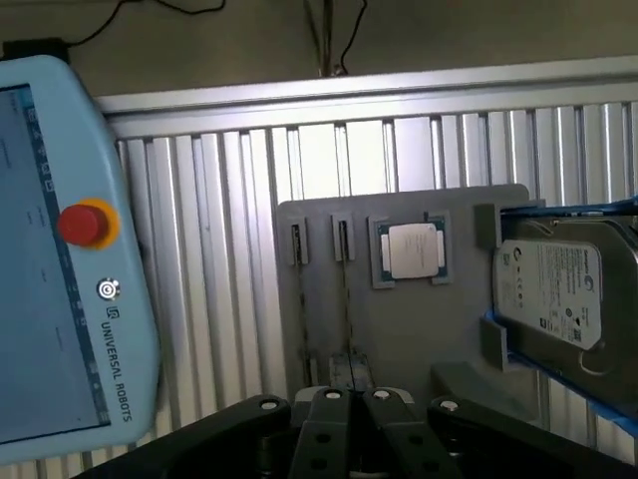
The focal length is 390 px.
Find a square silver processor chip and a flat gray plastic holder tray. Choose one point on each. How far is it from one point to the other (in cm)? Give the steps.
Square silver processor chip: at (414, 250), depth ~ 30.8 cm
Flat gray plastic holder tray: at (418, 330), depth ~ 32.5 cm
Offset across the image ~ 6.7 cm
Depth offset = 32.5 - 30.8 = 1.7 cm
Distance = sqrt(offset across the image**2 + depth offset**2) = sqrt(6.7**2 + 1.7**2) = 6.9 cm
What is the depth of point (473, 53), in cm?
111.6
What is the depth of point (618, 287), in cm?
18.9
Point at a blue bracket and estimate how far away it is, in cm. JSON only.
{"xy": [570, 211], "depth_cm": 22.3}
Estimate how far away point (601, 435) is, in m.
0.339
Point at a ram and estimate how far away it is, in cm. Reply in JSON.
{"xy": [346, 299], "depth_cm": 32.1}
